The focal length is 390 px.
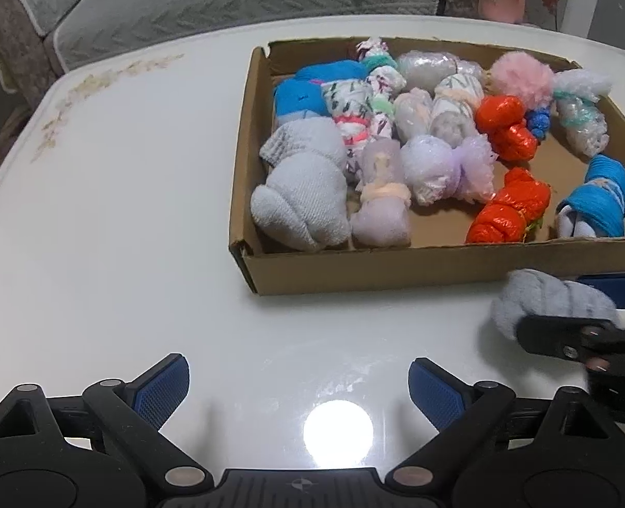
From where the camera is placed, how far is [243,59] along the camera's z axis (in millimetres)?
366

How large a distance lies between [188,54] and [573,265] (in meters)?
0.42

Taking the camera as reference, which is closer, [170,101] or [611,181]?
[611,181]

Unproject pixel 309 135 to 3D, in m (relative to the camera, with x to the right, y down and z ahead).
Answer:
(-0.001, -0.070, 0.219)

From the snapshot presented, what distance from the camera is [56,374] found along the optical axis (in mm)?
193

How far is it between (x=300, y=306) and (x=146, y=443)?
0.485ft

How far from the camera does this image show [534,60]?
252mm

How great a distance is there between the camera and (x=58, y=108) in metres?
0.36

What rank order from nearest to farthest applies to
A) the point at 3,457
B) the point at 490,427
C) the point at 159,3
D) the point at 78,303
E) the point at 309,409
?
the point at 3,457 → the point at 490,427 → the point at 309,409 → the point at 78,303 → the point at 159,3

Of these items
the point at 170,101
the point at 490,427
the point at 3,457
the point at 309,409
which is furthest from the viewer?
the point at 170,101

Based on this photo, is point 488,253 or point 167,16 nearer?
point 488,253

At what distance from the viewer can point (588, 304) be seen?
0.14 meters

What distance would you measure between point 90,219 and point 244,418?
0.19m

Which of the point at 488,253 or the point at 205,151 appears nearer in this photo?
the point at 488,253

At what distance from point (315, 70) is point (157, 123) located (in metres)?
0.15

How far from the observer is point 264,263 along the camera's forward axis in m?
0.18

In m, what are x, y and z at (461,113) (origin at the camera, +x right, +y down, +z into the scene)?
(0.101, -0.098, 0.238)

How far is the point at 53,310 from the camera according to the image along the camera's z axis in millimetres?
217

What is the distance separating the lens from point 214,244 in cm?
23.9

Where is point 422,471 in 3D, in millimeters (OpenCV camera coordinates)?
(21, 40, 61)

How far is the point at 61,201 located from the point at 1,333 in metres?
0.12

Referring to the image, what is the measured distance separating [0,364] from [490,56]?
1.583 feet

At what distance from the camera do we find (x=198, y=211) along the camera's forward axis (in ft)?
0.83
